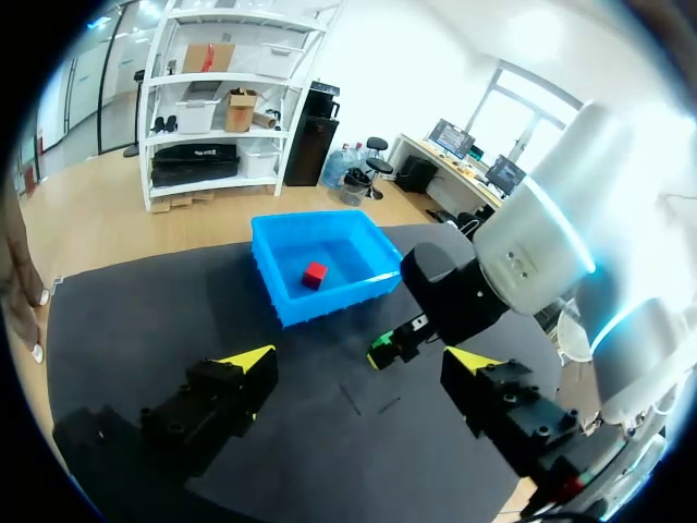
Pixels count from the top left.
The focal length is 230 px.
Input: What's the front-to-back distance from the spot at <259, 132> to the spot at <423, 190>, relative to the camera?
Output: 1.76 meters
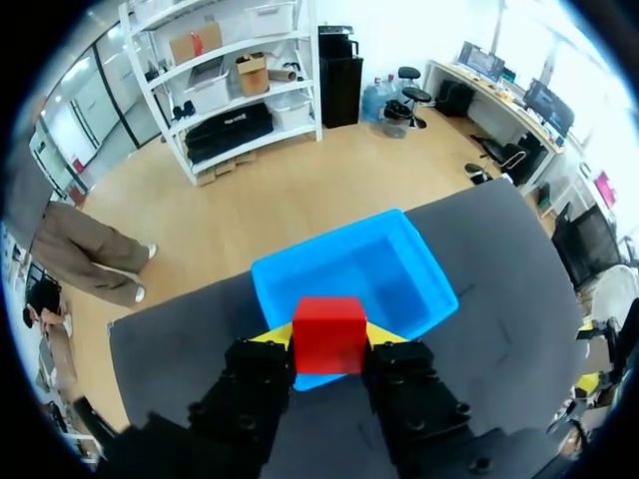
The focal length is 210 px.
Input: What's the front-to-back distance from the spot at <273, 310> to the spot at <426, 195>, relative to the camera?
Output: 1.14 meters
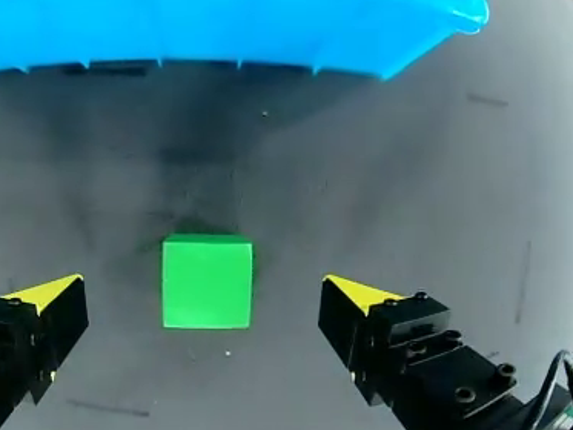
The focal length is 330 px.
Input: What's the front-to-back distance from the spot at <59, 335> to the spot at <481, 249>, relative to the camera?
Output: 0.09 meters
